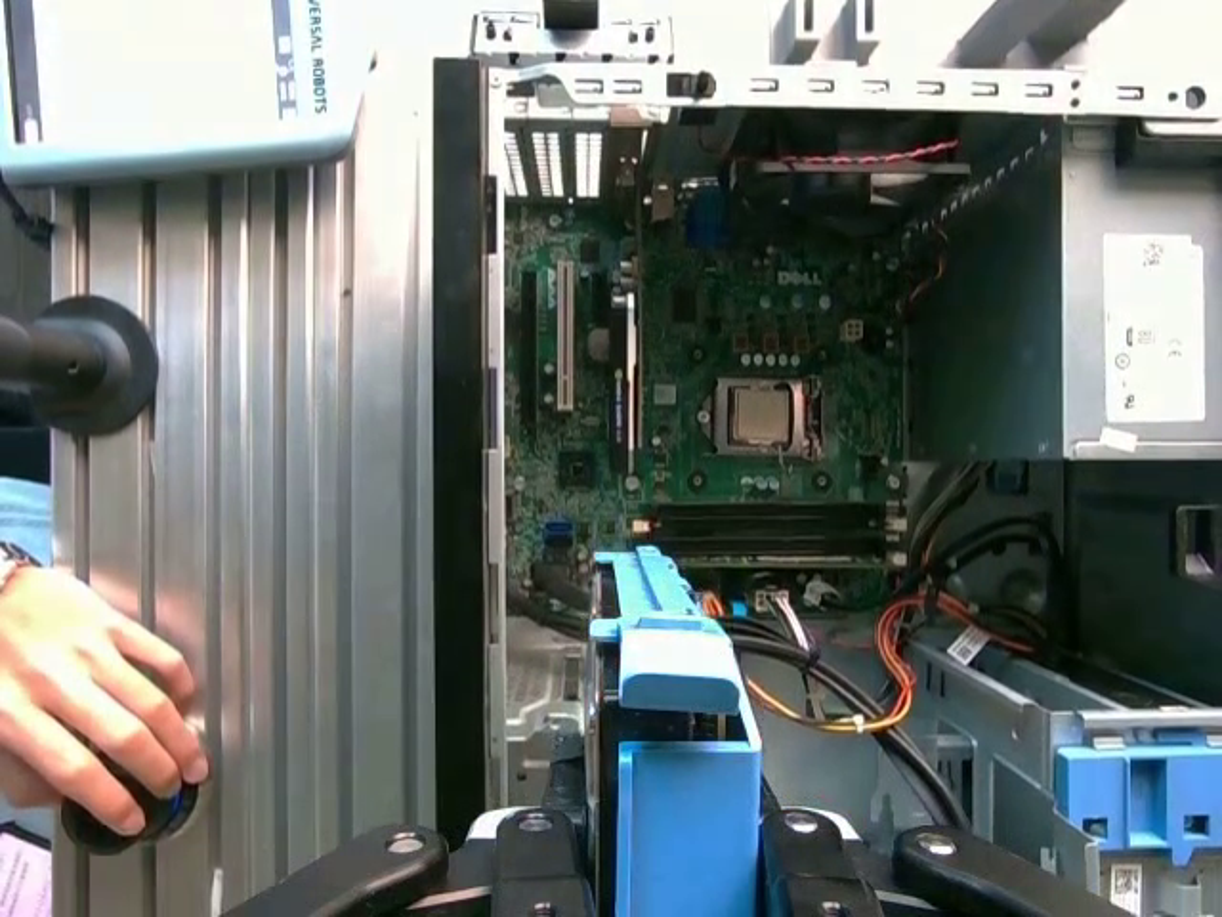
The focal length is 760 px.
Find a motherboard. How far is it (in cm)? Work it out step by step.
Position in the image: (707, 392)
Edge pixels: (702, 244), (707, 565)
Size in the image = sqrt((707 - 702)^2 + (565 - 244)^2) = 321 px
Physical size ≈ 18.8 cm
Depth = focal length * physical size / size in the image = 760 * 18.8 / 321 = 44.5 cm
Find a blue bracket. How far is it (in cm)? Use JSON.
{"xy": [690, 793], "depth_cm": 10.7}
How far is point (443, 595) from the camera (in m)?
0.29
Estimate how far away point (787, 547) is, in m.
0.44
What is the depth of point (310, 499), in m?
0.46
